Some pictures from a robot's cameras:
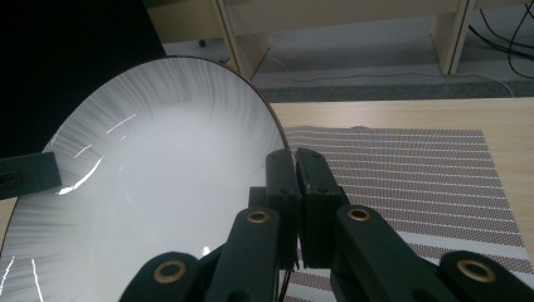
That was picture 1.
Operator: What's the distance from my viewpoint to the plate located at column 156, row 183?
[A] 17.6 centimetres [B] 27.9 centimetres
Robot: A
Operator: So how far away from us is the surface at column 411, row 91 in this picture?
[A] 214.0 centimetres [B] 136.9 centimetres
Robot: B
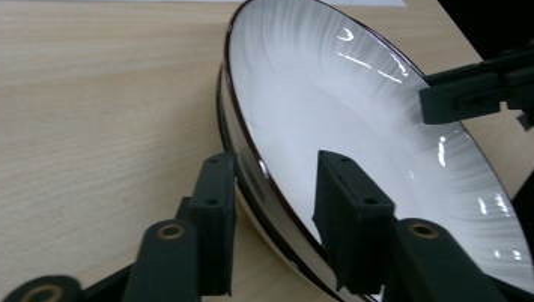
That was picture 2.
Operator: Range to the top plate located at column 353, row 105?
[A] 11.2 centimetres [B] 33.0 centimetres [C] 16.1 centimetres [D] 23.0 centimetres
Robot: D
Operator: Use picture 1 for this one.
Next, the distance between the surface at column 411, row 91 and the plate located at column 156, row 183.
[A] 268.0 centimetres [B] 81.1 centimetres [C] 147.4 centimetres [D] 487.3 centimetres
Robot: C
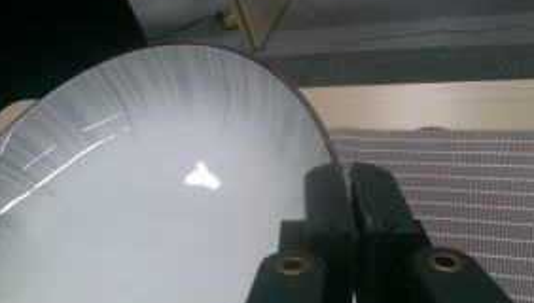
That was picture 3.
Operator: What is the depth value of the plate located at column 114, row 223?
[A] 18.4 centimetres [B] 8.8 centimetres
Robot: A
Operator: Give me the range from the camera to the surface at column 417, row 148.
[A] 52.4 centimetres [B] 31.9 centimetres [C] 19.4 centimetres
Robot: B
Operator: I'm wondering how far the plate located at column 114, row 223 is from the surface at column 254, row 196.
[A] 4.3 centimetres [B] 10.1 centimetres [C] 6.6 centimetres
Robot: C
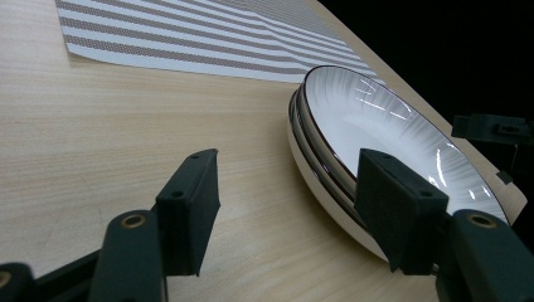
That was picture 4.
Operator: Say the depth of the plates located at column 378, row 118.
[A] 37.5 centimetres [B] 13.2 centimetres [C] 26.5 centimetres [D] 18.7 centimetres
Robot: C
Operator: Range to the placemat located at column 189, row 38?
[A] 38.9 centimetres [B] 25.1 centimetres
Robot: B
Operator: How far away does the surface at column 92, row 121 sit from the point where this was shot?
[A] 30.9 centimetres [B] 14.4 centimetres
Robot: B
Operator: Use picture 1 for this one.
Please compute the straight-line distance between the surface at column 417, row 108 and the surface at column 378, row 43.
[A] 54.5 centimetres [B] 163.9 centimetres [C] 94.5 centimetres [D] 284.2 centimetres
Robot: B
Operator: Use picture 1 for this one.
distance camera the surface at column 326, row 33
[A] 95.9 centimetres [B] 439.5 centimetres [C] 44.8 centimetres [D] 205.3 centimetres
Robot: D
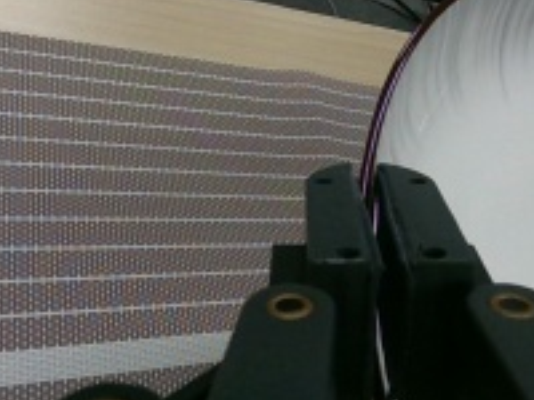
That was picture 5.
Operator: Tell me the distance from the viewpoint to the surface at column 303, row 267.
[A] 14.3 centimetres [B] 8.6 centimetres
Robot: B
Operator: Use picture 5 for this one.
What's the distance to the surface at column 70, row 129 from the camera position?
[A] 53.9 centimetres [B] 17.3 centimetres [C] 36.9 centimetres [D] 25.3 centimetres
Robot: D
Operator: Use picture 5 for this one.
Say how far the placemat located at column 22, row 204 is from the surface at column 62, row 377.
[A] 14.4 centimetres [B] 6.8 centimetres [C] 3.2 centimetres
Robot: B
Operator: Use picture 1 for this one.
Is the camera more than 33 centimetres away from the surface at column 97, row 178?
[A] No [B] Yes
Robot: A
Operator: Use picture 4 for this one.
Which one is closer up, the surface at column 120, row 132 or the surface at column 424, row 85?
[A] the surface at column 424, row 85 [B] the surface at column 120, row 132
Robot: B
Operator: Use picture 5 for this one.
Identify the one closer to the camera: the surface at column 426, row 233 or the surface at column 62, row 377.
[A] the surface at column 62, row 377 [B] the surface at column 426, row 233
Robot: B
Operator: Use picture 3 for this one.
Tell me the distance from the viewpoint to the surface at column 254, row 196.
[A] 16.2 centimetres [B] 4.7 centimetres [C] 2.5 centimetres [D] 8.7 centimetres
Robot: A
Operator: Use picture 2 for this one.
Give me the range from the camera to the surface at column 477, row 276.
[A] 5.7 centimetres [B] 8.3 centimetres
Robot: A
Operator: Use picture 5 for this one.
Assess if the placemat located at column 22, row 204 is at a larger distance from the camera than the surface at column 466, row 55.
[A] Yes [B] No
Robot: A
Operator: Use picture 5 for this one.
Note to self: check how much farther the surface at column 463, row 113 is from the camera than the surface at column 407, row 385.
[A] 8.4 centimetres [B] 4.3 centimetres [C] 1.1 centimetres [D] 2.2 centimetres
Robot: A
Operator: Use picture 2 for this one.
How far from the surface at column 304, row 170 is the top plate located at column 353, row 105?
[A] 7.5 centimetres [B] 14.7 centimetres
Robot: A
